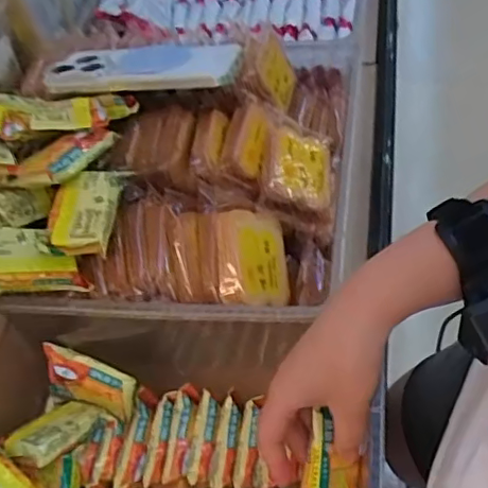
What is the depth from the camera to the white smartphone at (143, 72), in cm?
50.4
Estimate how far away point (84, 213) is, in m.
0.413
